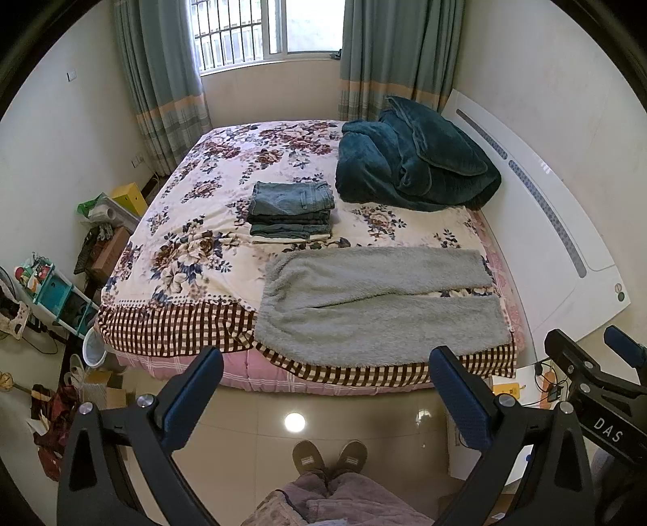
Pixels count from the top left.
1. Tell me the distance from the viewpoint to the spot at pixel [360, 72]. [m] Round it.
1.39
2. Give the 3D distance separating the spot at pixel [432, 158] and the spot at pixel [395, 318]. [m] Round it.
0.75
3. What's the z-distance of the spot at pixel [395, 318] from the camera in m? Round it.
0.77
4. the spot at pixel [432, 158] further than 0.52 meters from cam
True or false?
True
